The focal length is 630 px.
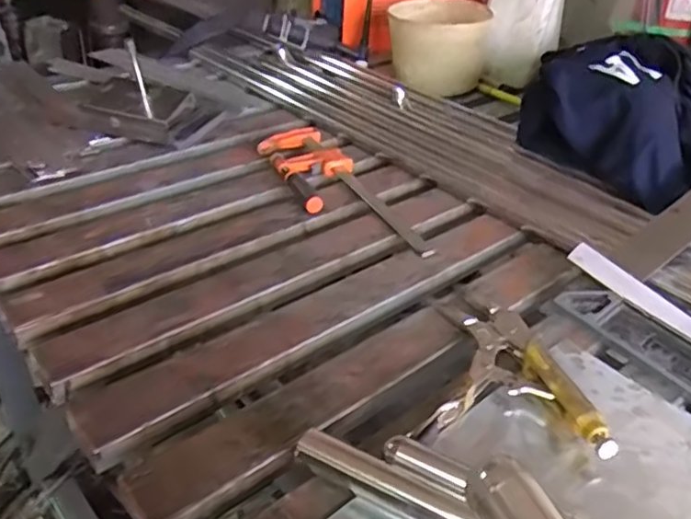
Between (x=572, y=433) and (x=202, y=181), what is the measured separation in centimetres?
48.4

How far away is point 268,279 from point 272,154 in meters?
0.251

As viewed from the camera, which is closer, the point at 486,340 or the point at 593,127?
the point at 486,340

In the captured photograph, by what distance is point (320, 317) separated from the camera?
53.9cm

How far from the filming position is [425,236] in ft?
2.177

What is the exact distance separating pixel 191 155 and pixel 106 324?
1.056 feet

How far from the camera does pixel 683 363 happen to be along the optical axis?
19.52 inches

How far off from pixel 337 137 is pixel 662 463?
556 mm

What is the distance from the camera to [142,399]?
443mm

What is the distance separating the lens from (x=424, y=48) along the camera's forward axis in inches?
37.32

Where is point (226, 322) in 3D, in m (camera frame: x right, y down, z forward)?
(-0.103, 0.055, 0.552)

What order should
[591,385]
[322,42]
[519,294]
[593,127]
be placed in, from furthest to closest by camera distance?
[322,42] → [593,127] → [519,294] → [591,385]

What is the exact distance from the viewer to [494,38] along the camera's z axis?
3.356ft

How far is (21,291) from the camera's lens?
55.8 cm

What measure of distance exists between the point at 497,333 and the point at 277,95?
594mm

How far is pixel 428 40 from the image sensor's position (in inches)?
36.87

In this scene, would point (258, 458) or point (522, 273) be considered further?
point (522, 273)

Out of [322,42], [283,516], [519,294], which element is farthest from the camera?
[322,42]

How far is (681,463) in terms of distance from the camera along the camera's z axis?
0.431 meters

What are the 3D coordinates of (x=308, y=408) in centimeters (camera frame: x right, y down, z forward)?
(-2.7, 10.6, 45.4)

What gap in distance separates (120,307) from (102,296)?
2.1 cm

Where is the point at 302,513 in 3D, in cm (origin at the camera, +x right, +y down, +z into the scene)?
(-2.6, 15.4, 38.5)

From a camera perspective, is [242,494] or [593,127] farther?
[593,127]
